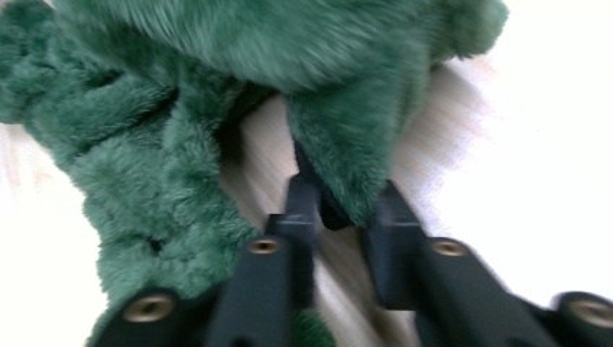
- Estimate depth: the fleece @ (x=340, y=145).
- Close to 78 millimeters.
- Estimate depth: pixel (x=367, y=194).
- Close to 81 millimeters.
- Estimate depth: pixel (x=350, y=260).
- Close to 109 millimeters.
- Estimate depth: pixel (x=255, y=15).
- Close to 66 millimeters.
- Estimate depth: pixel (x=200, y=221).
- Close to 86 millimeters.
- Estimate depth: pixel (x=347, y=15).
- Close to 64 millimeters.
